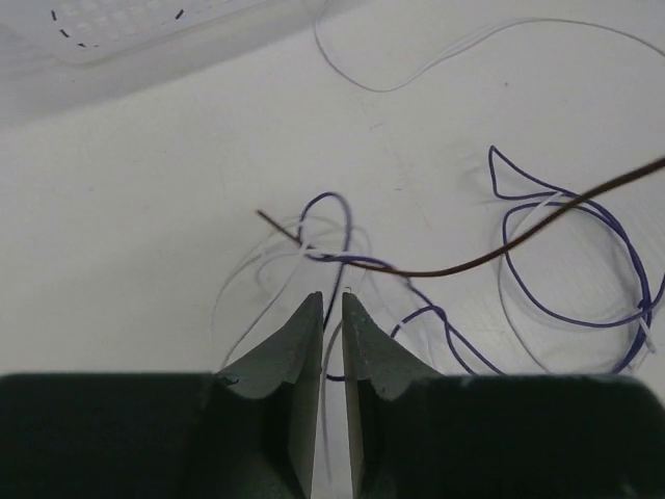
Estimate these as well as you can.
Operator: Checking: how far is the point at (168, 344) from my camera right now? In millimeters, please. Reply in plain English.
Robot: The distance between the lens and the point at (168, 344) is 207 mm.
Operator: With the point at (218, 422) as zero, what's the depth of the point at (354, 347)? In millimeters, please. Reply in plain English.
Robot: The distance from the camera to the point at (354, 347) exceeds that to the point at (218, 422) by 57 mm.
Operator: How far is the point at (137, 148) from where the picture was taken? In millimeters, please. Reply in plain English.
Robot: In this image, the depth of the point at (137, 148) is roughly 247 mm.
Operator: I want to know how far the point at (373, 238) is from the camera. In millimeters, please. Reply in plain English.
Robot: The camera is separated from the point at (373, 238) by 218 mm.
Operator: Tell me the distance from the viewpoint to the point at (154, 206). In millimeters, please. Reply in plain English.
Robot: In camera coordinates, the point at (154, 206) has a depth of 233 mm.
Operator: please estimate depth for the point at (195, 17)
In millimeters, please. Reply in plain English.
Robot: The point at (195, 17) appears at a camera distance of 263 mm.
